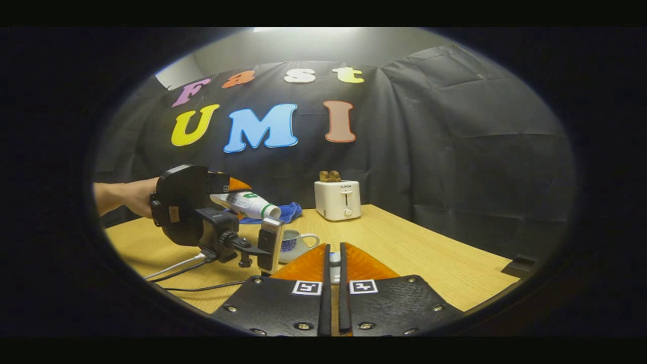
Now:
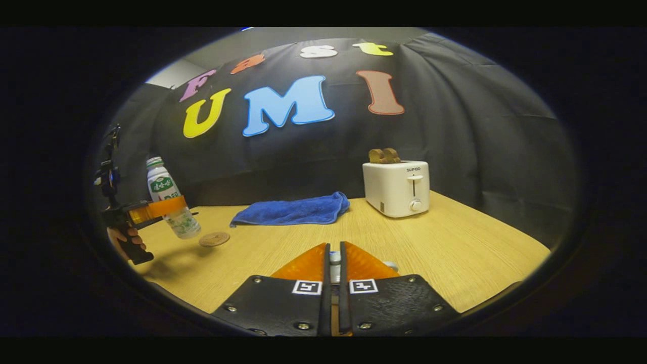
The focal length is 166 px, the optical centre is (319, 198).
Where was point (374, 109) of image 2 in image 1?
[329, 138]
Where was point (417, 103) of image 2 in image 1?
[368, 130]
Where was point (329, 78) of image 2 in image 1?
[300, 106]
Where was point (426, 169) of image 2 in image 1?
[356, 186]
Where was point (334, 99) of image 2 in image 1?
[300, 127]
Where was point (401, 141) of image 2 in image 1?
[347, 165]
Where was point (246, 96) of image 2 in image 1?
[231, 115]
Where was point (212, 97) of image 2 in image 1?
[202, 110]
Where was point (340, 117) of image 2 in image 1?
[302, 143]
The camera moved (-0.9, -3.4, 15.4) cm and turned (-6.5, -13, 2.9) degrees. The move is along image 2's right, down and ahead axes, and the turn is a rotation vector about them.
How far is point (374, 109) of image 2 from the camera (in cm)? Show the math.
Same point in image 1: (329, 138)
Lens distortion: too large to triangulate
Depth by eye ≈ 49.3 cm
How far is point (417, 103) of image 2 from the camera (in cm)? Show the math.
Same point in image 1: (368, 130)
Lens distortion: too large to triangulate
Depth by eye ≈ 46.4 cm
